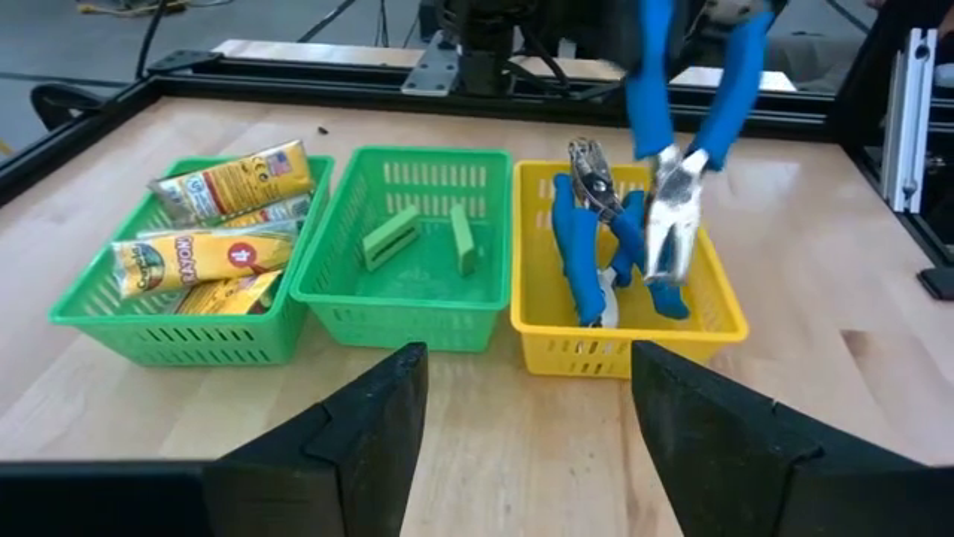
Query: Tell me if the green bin @ 406,303 is on the right or left side of the gripper as shown in the photo.
Result: Left
Query: Does a forward translation of 11 cm carry the gripper's fingertips past the point level with the eraser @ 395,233? Return a boolean.
Result: False
Query: Which way must the eraser move, left or right in the image, to line up with the gripper?
Result: Right
Query: As the image shows it, is the eraser left or right of the yellow bin @ 574,351?
Result: Left
Query: Tell me if the yellow bin @ 574,351 is up or down from the eraser in this photo.
Result: Down
